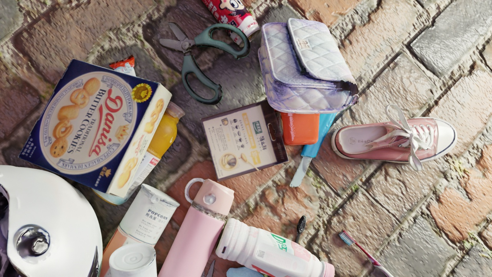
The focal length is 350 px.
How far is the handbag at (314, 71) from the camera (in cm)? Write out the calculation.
Opposite edges: (263, 80), (355, 81)
Physical size across the line of sight ~ 15.2 cm
Size in pixels = sqrt((355 - 263)**2 + (81 - 80)**2) = 92 px
Depth = focal length * physical size / size in pixels = 350 * 15.2 / 92 = 57.8 cm
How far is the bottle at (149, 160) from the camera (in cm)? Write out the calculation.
Opposite edges: (183, 111), (105, 200)
Physical size across the line of sight ~ 19.8 cm
Size in pixels = sqrt((183 - 105)**2 + (200 - 111)**2) = 118 px
Depth = focal length * physical size / size in pixels = 350 * 19.8 / 118 = 58.7 cm
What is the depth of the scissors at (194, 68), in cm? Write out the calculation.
Opposite edges: (159, 42), (249, 42)
Physical size across the line of sight ~ 16.0 cm
Size in pixels = 249 - 159 = 90 px
Depth = focal length * physical size / size in pixels = 350 * 16.0 / 90 = 62.2 cm
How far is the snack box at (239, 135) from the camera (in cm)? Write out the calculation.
Opposite edges: (209, 150), (280, 129)
Physical size across the line of sight ~ 12.8 cm
Size in pixels = sqrt((280 - 209)**2 + (150 - 129)**2) = 74 px
Depth = focal length * physical size / size in pixels = 350 * 12.8 / 74 = 60.5 cm
